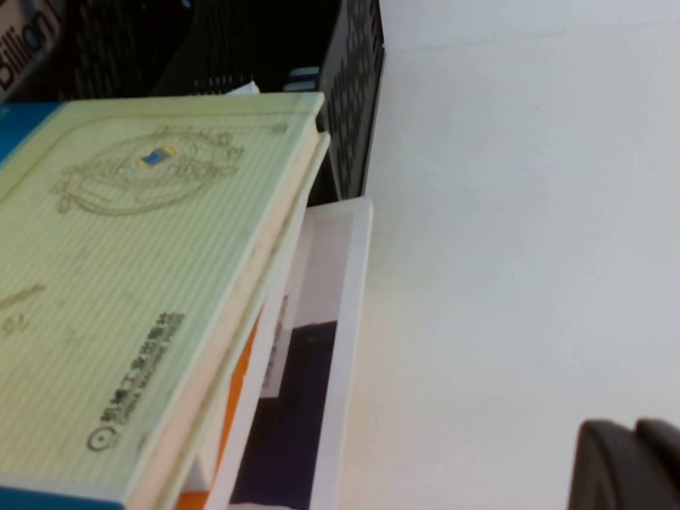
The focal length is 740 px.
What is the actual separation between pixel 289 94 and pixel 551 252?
0.17 m

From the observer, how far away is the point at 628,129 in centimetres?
44.4

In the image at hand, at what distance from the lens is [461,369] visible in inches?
12.83

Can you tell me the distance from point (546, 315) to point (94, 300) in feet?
0.70

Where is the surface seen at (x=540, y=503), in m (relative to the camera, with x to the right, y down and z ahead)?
(0.074, 0.092, 0.272)

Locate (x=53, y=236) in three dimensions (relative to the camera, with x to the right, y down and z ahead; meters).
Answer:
(-0.090, -0.006, 0.233)

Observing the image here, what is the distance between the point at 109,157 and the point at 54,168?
2.0cm

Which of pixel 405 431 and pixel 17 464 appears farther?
pixel 405 431

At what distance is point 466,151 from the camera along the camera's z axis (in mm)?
454

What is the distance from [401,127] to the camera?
48.8 centimetres

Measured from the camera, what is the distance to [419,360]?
0.33m

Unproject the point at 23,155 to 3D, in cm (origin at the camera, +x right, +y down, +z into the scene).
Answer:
(-11.8, -3.7, 27.8)

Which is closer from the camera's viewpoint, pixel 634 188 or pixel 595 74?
pixel 634 188

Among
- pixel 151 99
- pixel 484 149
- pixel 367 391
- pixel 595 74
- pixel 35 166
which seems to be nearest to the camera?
pixel 35 166

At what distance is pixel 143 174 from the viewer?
0.25m

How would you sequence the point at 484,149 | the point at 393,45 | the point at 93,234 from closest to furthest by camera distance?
1. the point at 93,234
2. the point at 484,149
3. the point at 393,45

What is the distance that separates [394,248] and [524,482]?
0.500 ft

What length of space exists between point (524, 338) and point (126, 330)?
197 mm

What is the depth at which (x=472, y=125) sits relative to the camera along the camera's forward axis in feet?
1.56

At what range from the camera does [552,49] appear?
0.53 m

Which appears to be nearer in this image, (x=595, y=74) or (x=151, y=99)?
(x=151, y=99)

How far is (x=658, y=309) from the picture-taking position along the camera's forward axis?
0.33 metres

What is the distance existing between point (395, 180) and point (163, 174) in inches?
8.42
